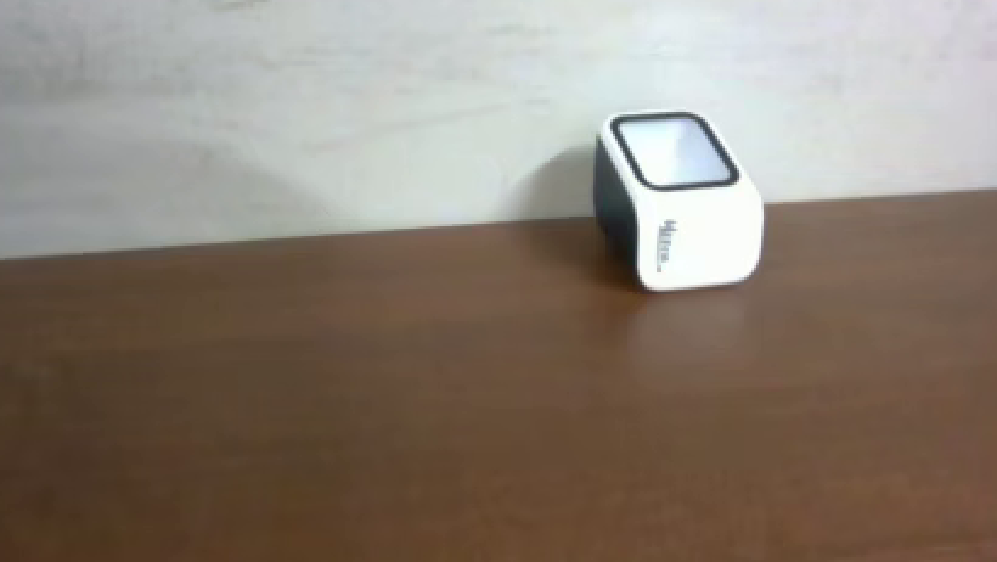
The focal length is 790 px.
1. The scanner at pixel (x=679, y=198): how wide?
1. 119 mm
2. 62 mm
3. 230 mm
1
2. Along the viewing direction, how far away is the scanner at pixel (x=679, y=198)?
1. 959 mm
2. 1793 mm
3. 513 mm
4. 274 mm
3
